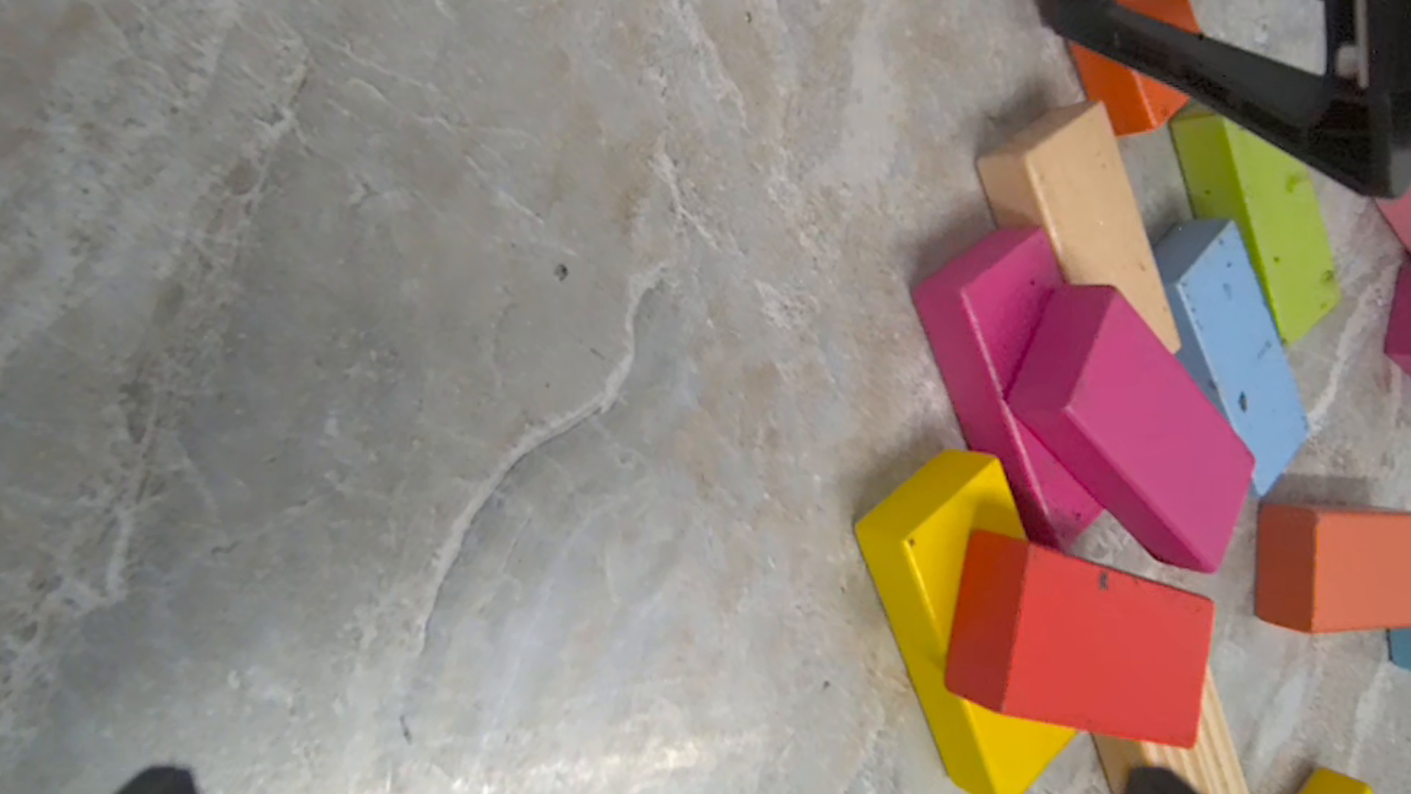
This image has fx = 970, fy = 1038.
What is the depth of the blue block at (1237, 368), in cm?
23.3
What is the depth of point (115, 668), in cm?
13.6
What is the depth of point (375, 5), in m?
0.156
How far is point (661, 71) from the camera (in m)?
0.180
